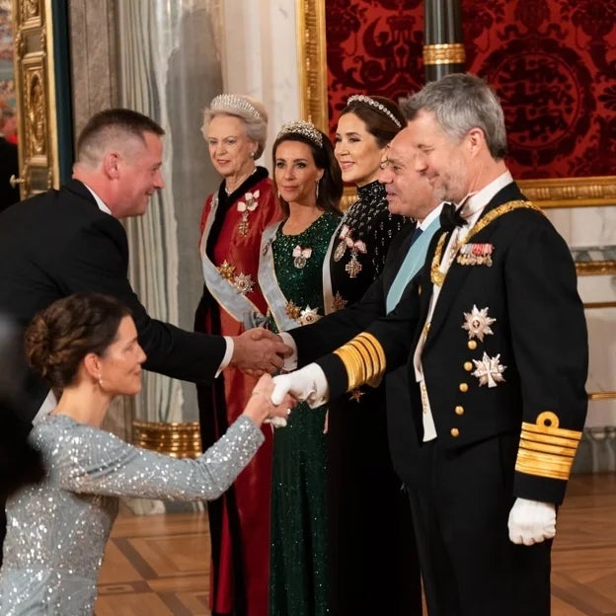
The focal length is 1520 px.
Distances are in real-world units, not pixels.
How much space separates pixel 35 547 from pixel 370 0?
4.51 metres

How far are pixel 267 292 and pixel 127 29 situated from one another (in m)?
2.43

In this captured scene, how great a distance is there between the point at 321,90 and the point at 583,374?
13.8 ft

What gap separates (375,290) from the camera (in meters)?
3.78

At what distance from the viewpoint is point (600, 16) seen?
7043 millimetres

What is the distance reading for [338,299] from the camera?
13.5 feet

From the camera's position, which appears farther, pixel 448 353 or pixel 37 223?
pixel 37 223

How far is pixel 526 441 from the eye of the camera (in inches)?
111

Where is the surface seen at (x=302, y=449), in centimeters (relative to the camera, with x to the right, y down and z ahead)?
(-1, 39, 418)

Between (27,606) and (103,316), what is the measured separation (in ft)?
1.87

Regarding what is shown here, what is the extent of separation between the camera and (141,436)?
6.63 meters

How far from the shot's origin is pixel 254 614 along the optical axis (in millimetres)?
4652

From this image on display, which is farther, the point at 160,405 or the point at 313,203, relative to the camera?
the point at 160,405

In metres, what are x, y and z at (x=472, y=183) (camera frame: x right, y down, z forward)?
(0.33, -0.25, 3.02)

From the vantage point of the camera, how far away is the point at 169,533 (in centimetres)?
613

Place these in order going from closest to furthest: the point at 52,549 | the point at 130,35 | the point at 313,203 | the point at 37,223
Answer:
the point at 52,549 → the point at 37,223 → the point at 313,203 → the point at 130,35

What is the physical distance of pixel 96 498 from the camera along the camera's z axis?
9.66ft

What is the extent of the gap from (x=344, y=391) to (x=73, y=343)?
0.69 meters

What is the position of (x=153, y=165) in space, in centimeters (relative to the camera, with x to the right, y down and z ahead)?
(-40, -37, 391)

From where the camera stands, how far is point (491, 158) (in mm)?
3016

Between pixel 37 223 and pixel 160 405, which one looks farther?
pixel 160 405

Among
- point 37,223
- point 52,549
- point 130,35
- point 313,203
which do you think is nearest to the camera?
point 52,549

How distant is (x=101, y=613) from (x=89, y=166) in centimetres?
170
